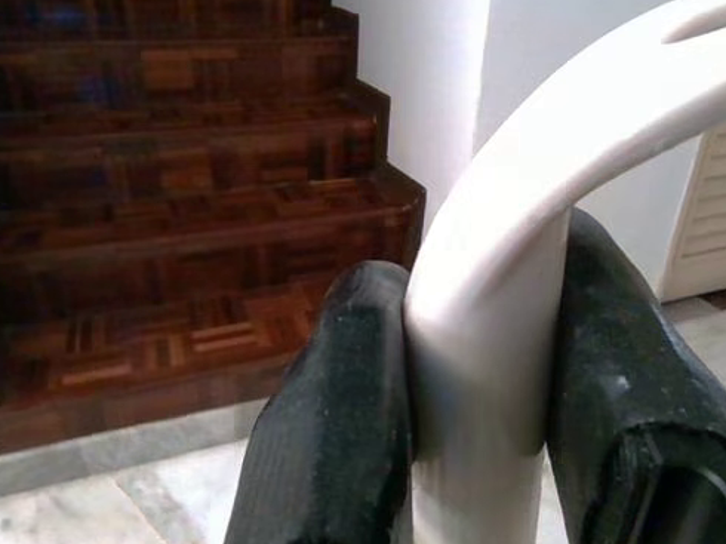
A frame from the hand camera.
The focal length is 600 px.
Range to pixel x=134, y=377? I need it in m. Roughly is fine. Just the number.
1.06
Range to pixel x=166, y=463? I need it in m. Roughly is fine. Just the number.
1.12
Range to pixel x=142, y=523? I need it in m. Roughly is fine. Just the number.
1.00
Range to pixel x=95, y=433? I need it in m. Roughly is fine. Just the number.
1.05
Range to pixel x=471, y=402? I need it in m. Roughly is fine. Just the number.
0.08
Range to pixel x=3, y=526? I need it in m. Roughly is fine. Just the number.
1.00
